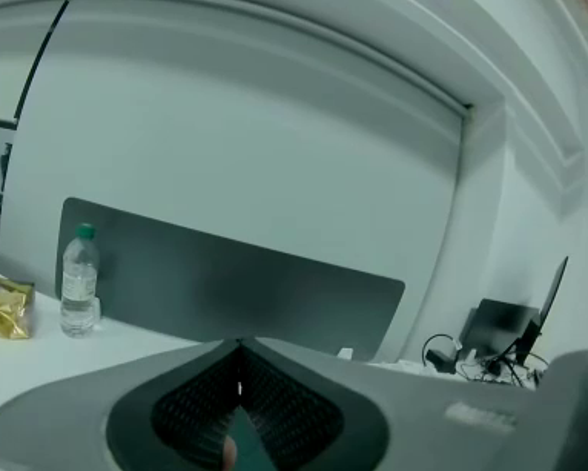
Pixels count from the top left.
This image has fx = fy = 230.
Q: How far does pixel (295, 172) sit from pixel (307, 226)? Measure in mm. A rough figure will do. Leave out the unit.
A: 182
Q: So how far is pixel (363, 315) from pixel (203, 292)? Measure in mm. A rough figure will do. Leave out the unit.
A: 386
Q: So how far away from us is pixel (307, 226) in this picture? Measure in mm. A rough figure will do. Leave out the unit.
A: 779
Q: depth check: pixel (241, 316) vs pixel (363, 315), which is farther
A: pixel (363, 315)
Q: what depth is pixel (295, 172) at
Measure in mm. A rough figure will do. Leave out the unit.
A: 741
Q: Give me the depth of pixel (416, 359). Measure in mm. A rough figure will do. Leave out the unit.
A: 933
